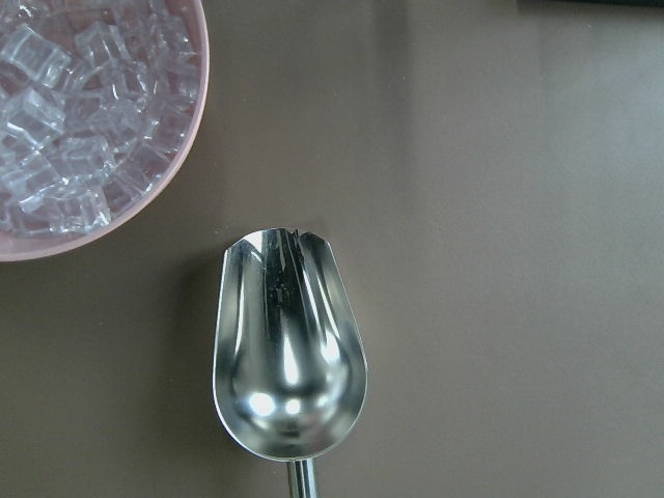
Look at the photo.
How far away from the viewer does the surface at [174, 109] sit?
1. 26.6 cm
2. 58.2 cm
1. 26.6 cm
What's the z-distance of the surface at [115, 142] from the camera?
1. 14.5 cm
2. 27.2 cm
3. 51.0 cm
2. 27.2 cm
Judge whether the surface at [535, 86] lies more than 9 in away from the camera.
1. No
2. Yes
2. Yes
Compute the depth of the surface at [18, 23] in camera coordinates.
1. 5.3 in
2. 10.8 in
2. 10.8 in
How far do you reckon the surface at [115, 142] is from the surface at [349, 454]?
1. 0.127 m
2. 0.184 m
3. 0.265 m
3. 0.265 m
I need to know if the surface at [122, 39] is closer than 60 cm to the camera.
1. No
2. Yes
2. Yes
